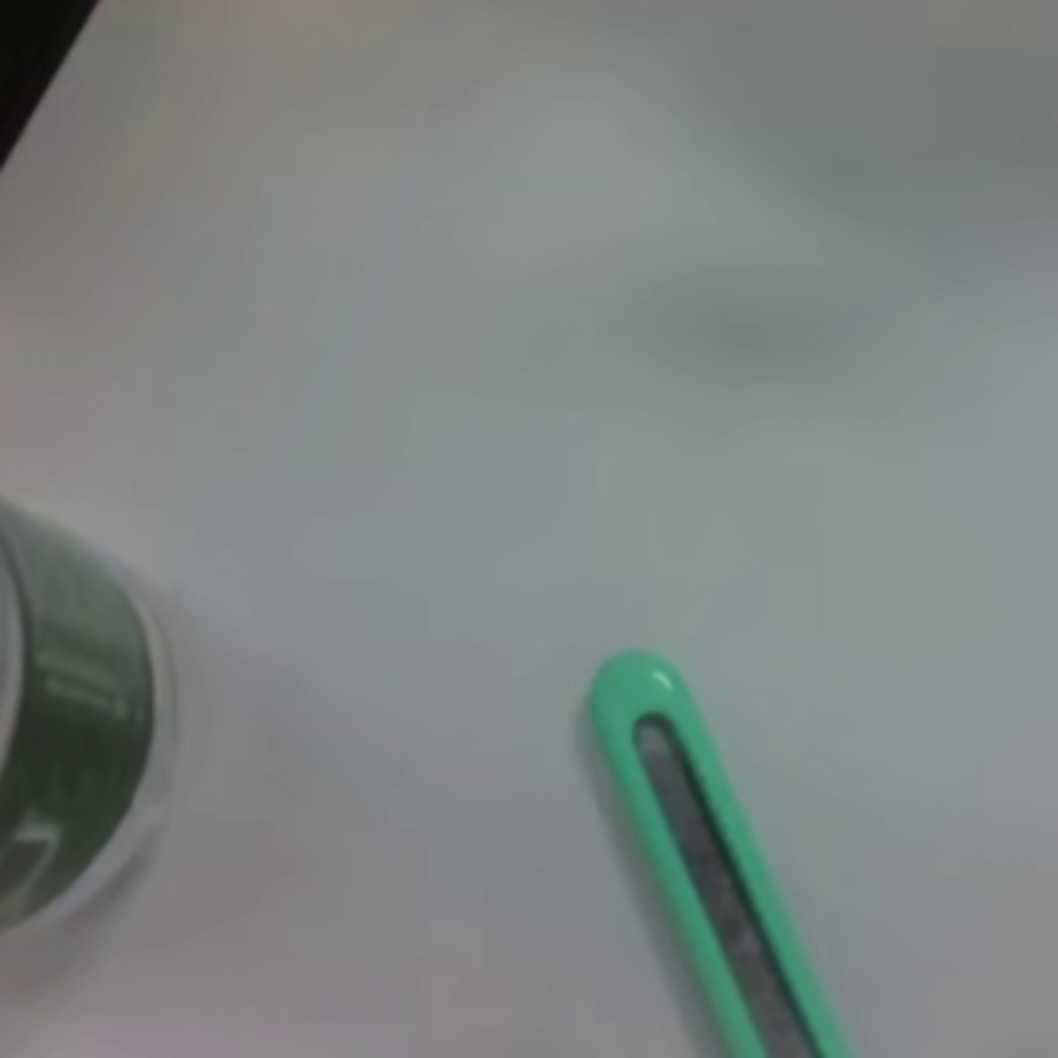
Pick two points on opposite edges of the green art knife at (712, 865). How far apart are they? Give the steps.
Real span ≈ 1.6 cm
Edges: (659, 890), (757, 845)
Span in pixels = √((757 - 659)² + (890 - 845)²) = 108 px
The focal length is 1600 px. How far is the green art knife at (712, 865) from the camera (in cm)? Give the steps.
Distance = focal length · real span / span in pixels = 1600 · 1.6 / 108 = 23.7 cm
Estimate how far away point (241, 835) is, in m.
0.24
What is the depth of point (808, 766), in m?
0.24
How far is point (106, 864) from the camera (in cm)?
21.8
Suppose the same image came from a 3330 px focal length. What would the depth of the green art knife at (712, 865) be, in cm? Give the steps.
Distance = focal length · real span / span in pixels = 3330 · 1.6 / 108 = 49.3 cm
